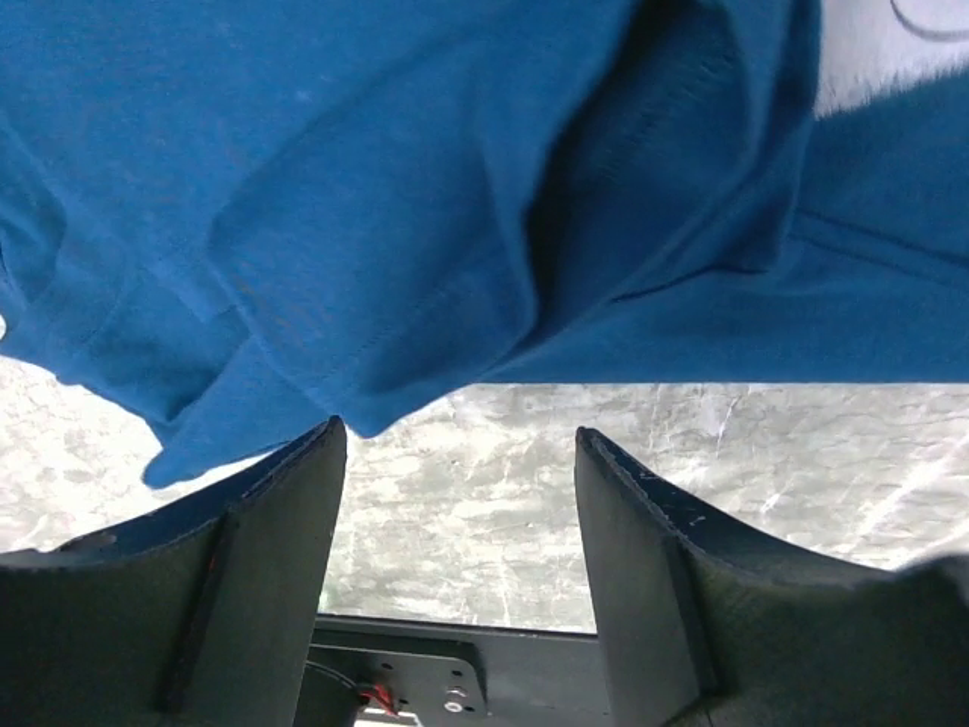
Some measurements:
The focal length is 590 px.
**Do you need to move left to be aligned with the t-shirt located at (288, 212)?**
Yes

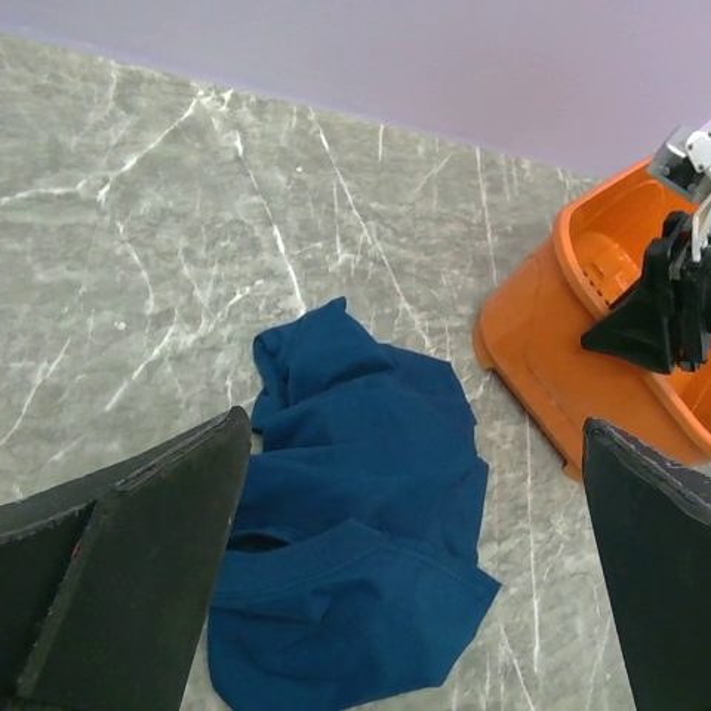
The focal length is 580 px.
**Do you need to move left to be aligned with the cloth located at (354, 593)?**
Yes

